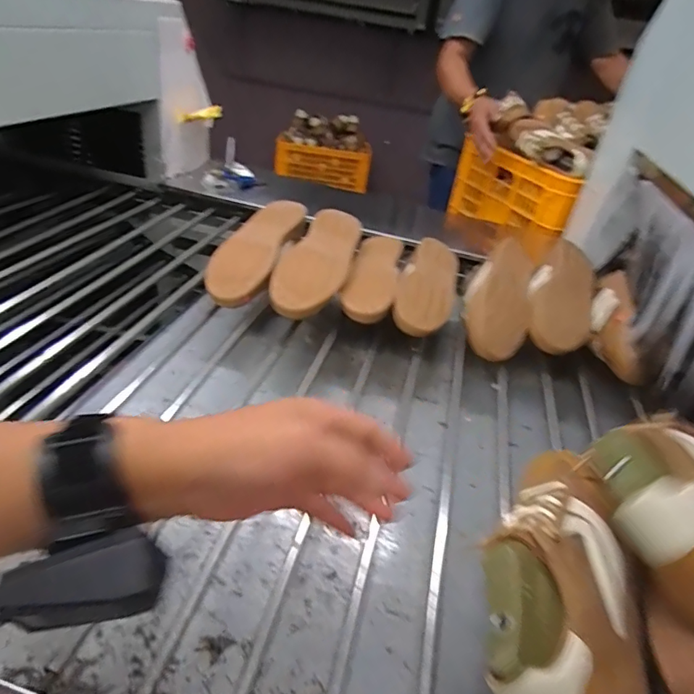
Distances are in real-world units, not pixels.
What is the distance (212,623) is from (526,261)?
719mm

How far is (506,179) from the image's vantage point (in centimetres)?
126.2

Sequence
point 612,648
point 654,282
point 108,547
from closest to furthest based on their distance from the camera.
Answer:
point 108,547 < point 612,648 < point 654,282

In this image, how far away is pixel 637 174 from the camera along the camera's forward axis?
2.621 ft

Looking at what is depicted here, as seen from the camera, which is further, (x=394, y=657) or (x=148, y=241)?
(x=148, y=241)

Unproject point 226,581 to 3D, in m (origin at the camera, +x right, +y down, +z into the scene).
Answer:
(-0.114, 0.223, 0.466)

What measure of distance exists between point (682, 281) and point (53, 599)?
66.5 cm

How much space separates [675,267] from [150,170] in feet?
3.375

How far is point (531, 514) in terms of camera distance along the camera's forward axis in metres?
0.436

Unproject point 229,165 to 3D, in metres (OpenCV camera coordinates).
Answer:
(-0.265, -0.411, 1.111)

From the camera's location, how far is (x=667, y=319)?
23.43 inches

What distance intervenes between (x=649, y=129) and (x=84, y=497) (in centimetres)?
105.7

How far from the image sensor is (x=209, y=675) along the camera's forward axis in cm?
40.2

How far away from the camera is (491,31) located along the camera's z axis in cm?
132.3

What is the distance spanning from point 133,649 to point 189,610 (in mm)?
76

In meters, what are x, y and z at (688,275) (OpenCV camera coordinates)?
(0.396, -0.083, 0.569)

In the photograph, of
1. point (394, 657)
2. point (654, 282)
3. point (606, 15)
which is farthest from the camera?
point (606, 15)

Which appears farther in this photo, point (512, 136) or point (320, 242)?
point (512, 136)

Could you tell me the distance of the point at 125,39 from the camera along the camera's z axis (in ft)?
2.803

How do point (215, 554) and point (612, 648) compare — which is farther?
point (215, 554)

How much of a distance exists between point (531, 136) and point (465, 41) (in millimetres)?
380

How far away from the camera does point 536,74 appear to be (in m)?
1.332

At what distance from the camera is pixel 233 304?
727 millimetres
